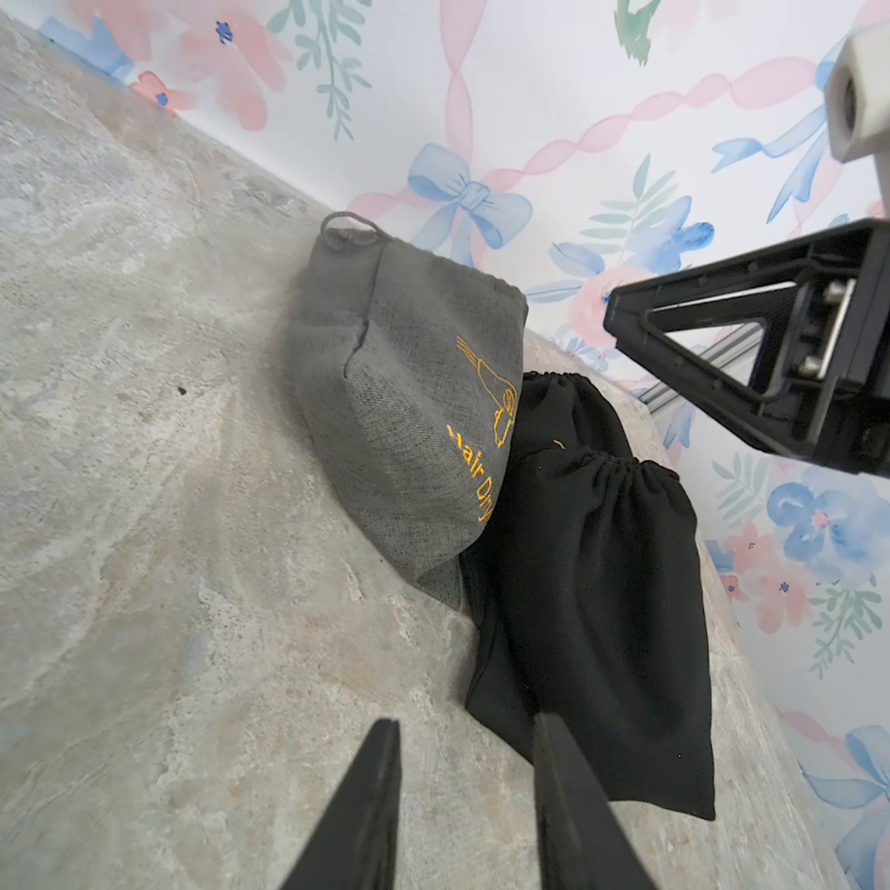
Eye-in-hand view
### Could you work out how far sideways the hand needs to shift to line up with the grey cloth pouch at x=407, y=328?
Something like 3.8 cm left.

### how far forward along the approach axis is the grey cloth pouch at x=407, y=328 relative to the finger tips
Estimated 24.3 cm.

